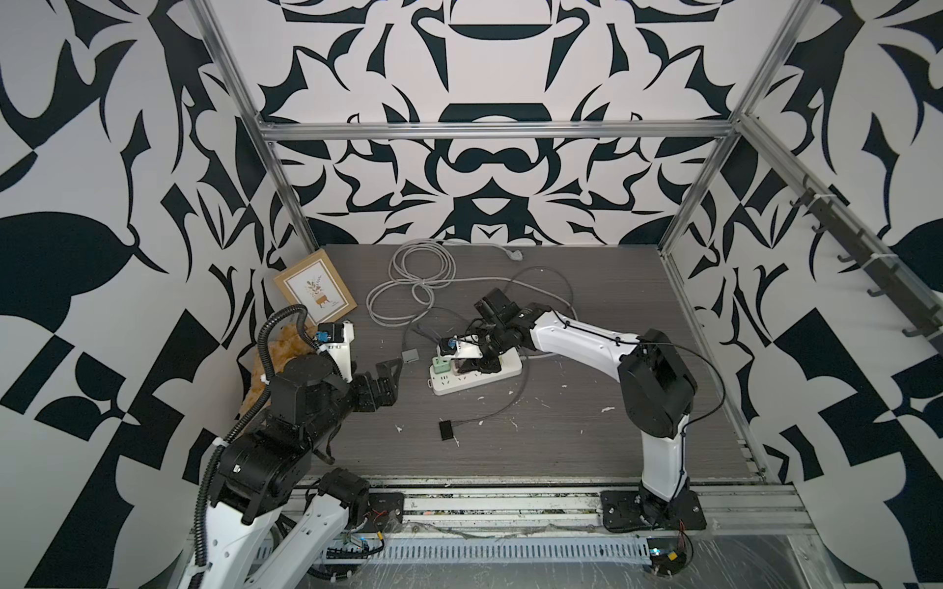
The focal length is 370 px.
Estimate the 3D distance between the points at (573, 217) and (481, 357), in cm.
62.1
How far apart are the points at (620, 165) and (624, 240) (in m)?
0.297
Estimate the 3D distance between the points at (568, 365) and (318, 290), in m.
0.689
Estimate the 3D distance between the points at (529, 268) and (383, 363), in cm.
69.6
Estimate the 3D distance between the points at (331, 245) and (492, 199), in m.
0.555
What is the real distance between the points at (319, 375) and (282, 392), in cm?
4.4
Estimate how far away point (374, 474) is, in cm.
80.4
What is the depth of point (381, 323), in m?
1.030
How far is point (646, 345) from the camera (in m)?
0.538
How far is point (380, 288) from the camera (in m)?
1.103
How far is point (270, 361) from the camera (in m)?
0.435
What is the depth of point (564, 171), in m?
1.058
